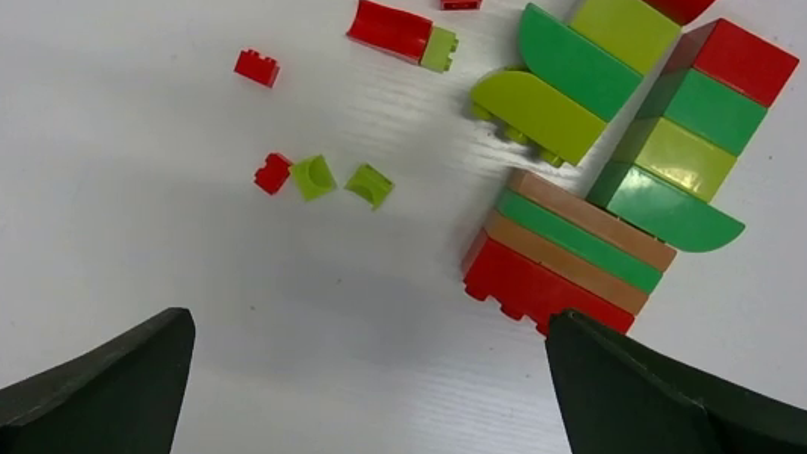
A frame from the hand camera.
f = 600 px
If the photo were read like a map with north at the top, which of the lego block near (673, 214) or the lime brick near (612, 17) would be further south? the lego block
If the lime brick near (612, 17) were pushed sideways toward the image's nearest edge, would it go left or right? right
